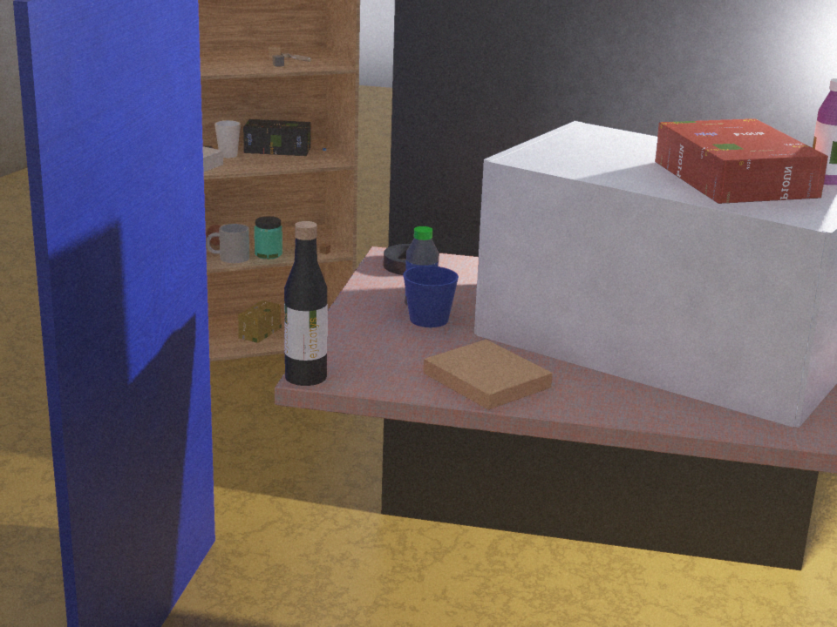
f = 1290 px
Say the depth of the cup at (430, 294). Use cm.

The depth is 200 cm.

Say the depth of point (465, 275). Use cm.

The depth is 225 cm.

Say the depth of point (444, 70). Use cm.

The depth is 242 cm.

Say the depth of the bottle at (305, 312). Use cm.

The depth is 179 cm.

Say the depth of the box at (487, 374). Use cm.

The depth is 183 cm.

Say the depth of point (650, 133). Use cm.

The depth is 239 cm.

